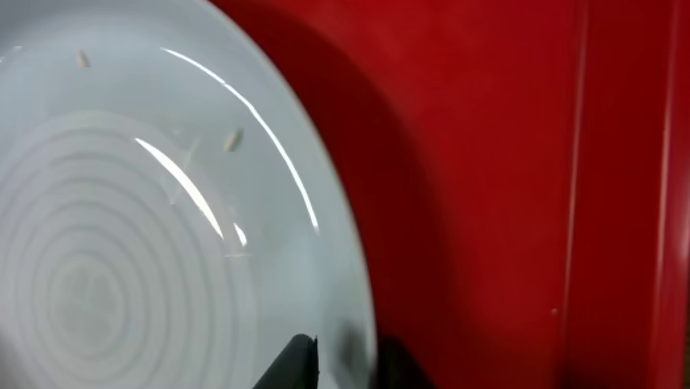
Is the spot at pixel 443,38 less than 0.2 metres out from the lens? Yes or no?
yes
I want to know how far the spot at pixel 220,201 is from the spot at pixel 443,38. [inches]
approx 2.6 inches
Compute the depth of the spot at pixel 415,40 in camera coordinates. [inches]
I'd estimate 4.0 inches.
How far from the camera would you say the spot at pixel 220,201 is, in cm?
The spot at pixel 220,201 sits about 10.9 centimetres away.
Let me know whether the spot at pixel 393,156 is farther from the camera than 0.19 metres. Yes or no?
no
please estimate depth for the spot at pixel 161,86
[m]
That's 0.111 metres.
